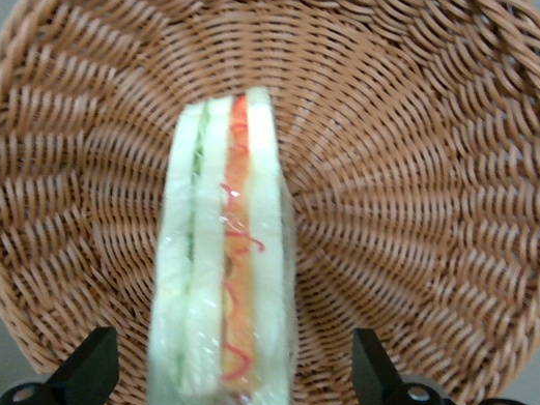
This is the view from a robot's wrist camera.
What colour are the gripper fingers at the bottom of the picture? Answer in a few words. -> Black
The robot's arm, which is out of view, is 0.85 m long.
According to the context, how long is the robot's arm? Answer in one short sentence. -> The robot's arm is 0.85 m long.
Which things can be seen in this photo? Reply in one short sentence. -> A wrapped sandwich in a woven basket, with two gripper fingers at the bottom edge.
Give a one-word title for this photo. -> Sandwich
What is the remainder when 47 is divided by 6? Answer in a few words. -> 5
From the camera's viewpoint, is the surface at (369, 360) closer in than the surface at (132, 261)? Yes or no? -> Yes.
